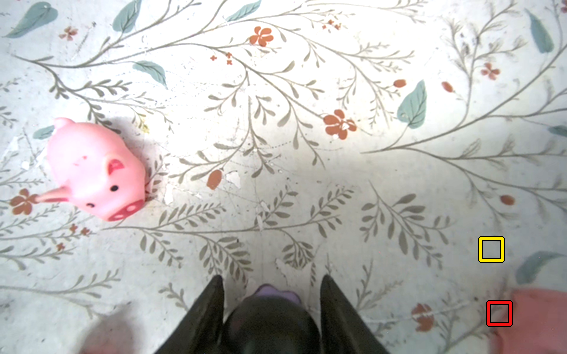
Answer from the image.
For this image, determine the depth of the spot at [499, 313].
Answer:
10.2 cm.
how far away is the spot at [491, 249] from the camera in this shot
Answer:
10.8 cm.
